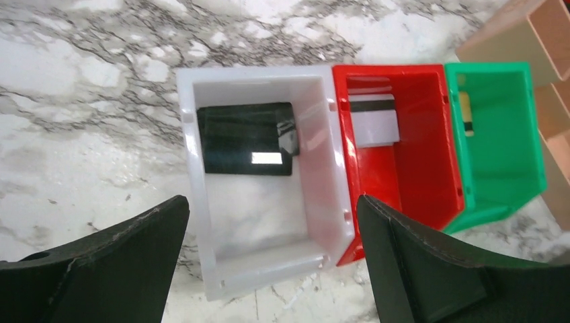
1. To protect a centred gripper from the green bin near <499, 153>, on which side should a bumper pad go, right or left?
right
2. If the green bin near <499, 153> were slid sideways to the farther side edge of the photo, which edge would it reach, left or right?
left
